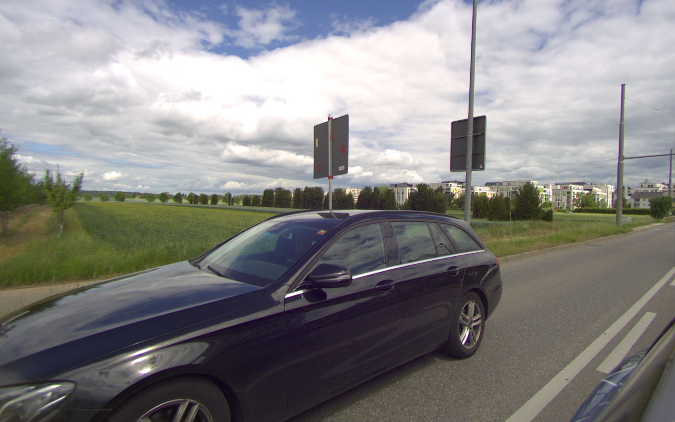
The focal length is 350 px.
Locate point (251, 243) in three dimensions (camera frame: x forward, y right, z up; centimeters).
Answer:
(355, -83, -36)

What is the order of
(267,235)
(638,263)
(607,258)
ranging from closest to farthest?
(267,235) < (638,263) < (607,258)

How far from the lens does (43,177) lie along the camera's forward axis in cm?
2102

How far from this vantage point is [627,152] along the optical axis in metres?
26.7

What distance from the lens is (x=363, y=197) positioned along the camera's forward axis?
216ft

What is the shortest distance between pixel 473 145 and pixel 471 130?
45 centimetres

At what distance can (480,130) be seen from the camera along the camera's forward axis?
10.7 metres

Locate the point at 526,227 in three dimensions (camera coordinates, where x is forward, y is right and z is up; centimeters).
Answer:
(3203, 1775, -181)

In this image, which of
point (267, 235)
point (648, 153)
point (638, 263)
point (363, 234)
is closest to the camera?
point (363, 234)

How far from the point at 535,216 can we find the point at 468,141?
37.5 meters

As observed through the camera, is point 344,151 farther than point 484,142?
No

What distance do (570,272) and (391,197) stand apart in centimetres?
5371

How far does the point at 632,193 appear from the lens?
26438 millimetres

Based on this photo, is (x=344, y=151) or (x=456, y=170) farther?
(x=456, y=170)

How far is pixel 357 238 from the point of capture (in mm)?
3267

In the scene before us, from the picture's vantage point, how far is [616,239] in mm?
16926

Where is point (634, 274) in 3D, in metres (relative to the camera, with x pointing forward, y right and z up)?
(8.21, 7.09, -1.52)

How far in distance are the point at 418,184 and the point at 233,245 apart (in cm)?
5533

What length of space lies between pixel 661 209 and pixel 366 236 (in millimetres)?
63670

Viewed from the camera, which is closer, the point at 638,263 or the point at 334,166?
the point at 334,166

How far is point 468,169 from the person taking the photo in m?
10.7

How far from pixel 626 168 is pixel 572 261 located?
23.4 m

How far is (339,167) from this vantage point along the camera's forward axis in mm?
6113
